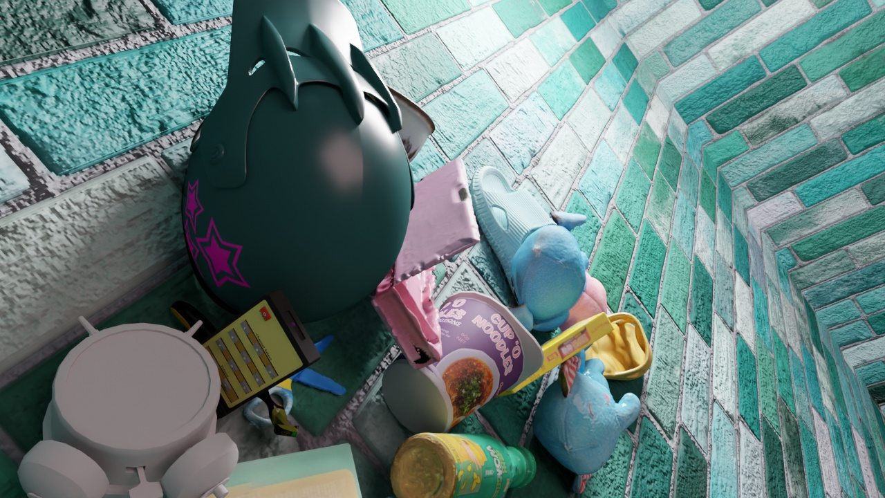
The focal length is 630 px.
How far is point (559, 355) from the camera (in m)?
0.74
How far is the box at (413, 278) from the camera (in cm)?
64.2
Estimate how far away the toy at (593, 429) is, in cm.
80.6
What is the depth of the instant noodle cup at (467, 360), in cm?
64.4
